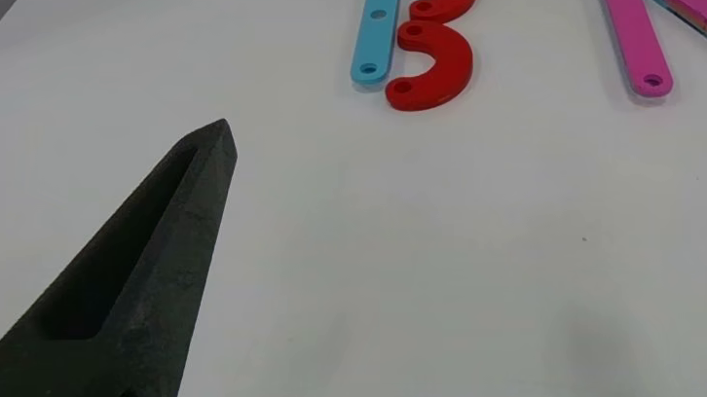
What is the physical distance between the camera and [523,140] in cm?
29.7

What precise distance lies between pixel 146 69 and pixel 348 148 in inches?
5.90

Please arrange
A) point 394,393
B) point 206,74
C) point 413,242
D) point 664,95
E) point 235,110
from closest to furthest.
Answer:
point 394,393
point 413,242
point 664,95
point 235,110
point 206,74

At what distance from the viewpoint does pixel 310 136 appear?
325 millimetres

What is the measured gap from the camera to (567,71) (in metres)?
0.322

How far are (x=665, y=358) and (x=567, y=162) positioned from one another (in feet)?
0.329

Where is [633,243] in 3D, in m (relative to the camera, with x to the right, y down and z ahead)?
(0.116, 0.019, 0.249)

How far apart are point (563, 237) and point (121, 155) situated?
0.742 feet

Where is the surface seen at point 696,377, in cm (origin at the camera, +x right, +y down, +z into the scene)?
(12.1, 6.3, 21.0)

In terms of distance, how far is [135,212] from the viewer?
0.099 meters

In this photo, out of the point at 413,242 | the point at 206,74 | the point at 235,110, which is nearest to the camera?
the point at 413,242

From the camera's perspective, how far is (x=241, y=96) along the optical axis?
1.163ft

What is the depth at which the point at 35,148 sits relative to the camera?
0.356m

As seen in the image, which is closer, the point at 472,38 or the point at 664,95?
the point at 664,95

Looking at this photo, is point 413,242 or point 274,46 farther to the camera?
point 274,46

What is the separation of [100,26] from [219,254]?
8.83 inches

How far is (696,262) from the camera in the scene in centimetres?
23.8

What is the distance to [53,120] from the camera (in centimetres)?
36.9

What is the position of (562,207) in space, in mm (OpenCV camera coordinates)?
(92, 4, 267)

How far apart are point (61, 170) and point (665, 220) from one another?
0.294m

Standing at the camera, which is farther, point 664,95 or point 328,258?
point 664,95

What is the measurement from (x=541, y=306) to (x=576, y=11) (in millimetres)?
200

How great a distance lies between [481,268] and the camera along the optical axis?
0.841ft
